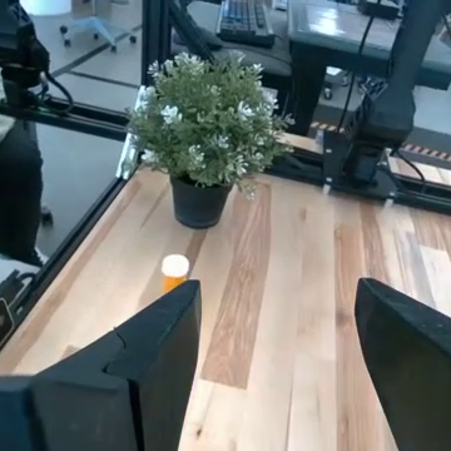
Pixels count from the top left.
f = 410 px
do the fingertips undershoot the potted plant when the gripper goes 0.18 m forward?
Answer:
Yes
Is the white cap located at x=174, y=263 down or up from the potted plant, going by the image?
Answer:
Down
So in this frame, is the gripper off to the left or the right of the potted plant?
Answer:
Right
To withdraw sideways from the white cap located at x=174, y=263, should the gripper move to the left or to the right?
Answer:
Right
